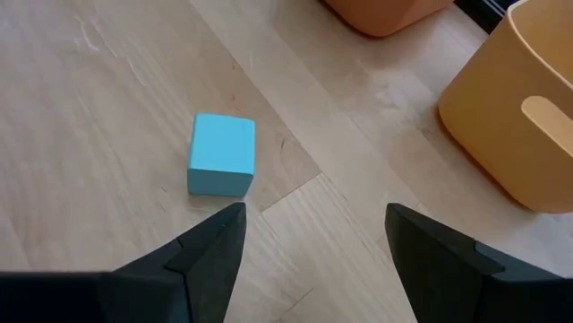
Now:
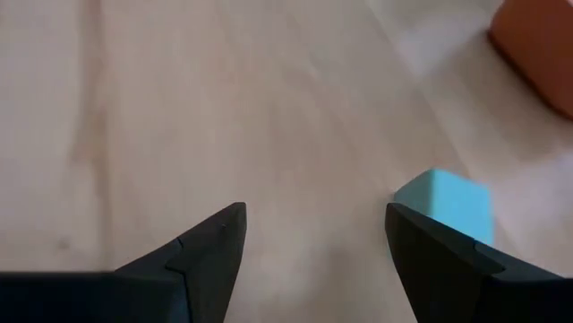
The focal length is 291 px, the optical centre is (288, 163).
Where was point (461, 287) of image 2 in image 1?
on the gripper
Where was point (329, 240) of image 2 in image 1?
[123, 206]
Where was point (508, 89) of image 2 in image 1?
[316, 21]
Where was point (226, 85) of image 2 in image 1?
out of view
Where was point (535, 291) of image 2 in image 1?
on the gripper
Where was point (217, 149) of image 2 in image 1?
out of view
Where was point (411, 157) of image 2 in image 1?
[211, 107]
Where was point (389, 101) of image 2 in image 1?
[187, 60]
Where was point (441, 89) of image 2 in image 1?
[245, 35]
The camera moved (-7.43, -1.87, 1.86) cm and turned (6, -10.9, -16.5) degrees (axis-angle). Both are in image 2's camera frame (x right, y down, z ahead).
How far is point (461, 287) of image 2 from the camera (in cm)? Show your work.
Match in image 1: it moves with the camera, so can't triangulate
Estimated depth ≈ 6.5 cm
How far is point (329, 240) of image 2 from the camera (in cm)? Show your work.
Match in image 1: (123, 206)
Lens distortion: small
Without the rotation = (123, 206) rotated by (-6, 10.9, 16.5) degrees = (179, 194)
Parallax in x = 179 - 329 = -150 px
Pixels from centre = 179 - 288 = -109 px
Depth = (focal length × move right - pixels from centre × move ahead) / parallax = (291 × (-7.43) - (-109) × 1.86) / (-150) = (-2162.13 - (-202.74)) / (-150) = -1959.39 / (-150) = 13.1 cm
